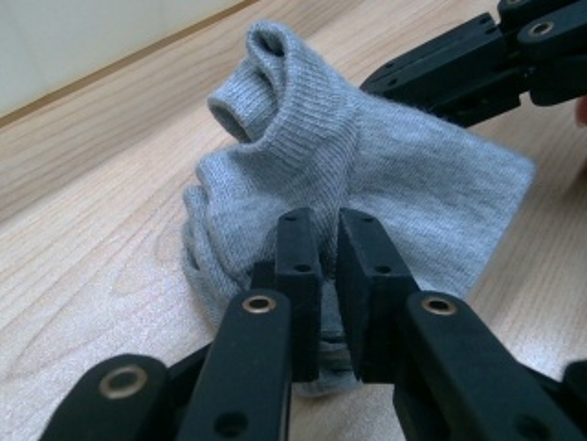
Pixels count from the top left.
Input: How distant is the sock at (356, 157) from point (578, 318)?
Output: 0.088 meters
Input: How far away does the sock at (356, 157) sit from the point where this was shot?
Output: 0.094 meters
Input: Which is more close to camera, point (32, 359) or point (398, 280)?
Output: Point (398, 280)
Input: How far back from the lens is point (261, 171)?
Output: 0.091 meters
Input: What's the depth to point (191, 203)?
Output: 0.102 meters
Input: what depth is point (578, 318) at
Output: 0.120 meters
Input: How far off is point (448, 116) from whoever took this picture?
Output: 0.111 meters
Input: depth from camera for point (140, 305)
Output: 0.111 meters
